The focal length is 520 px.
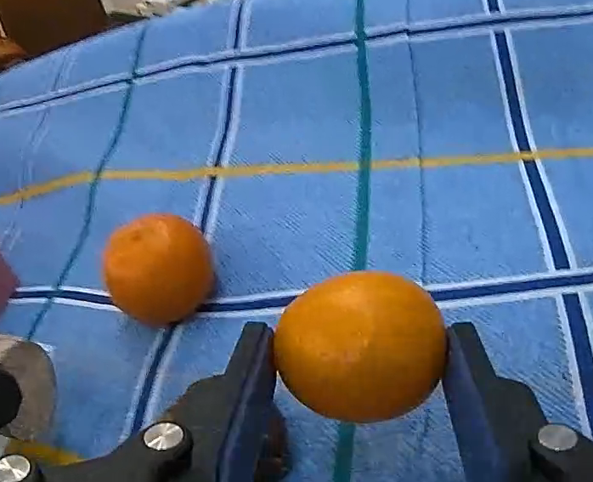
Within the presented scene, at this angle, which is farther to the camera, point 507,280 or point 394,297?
point 507,280

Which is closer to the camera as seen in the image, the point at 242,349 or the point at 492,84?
the point at 242,349

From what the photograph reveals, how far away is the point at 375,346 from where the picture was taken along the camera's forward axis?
0.344 feet

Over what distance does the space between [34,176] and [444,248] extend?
10.57 inches

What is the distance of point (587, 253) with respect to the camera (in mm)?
170

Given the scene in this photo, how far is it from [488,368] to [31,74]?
413mm

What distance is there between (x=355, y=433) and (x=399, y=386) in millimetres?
55

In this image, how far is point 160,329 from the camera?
0.21 meters

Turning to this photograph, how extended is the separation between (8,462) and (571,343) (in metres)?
0.15

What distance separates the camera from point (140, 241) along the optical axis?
0.660ft

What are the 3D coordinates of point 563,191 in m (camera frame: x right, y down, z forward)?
(0.111, -0.019, 0.197)

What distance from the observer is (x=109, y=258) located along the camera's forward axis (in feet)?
0.67

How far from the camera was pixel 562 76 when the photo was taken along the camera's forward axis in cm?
22.5

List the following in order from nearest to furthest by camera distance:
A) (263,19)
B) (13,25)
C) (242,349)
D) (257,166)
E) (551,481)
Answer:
(551,481)
(242,349)
(257,166)
(263,19)
(13,25)

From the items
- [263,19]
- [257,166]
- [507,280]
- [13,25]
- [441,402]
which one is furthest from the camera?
[13,25]

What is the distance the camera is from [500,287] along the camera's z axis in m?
0.17

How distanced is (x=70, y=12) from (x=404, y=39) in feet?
14.45

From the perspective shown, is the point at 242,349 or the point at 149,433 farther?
the point at 242,349

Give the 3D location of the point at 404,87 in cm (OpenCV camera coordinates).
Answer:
(5.5, -7.9, 25.5)

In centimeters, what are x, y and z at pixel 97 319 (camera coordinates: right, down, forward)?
(-9.1, 3.6, 22.4)

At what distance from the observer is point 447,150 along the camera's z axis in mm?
236

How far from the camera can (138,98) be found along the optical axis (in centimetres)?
31.5

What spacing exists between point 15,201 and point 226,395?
0.965ft
